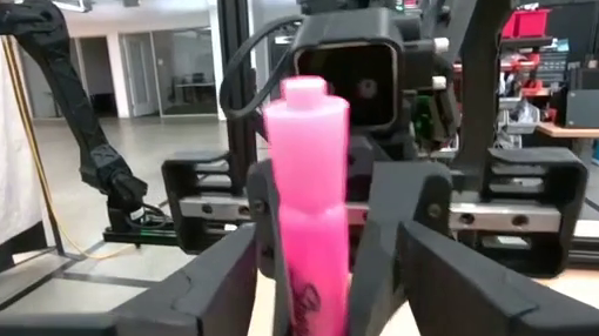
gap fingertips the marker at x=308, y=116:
2 inches
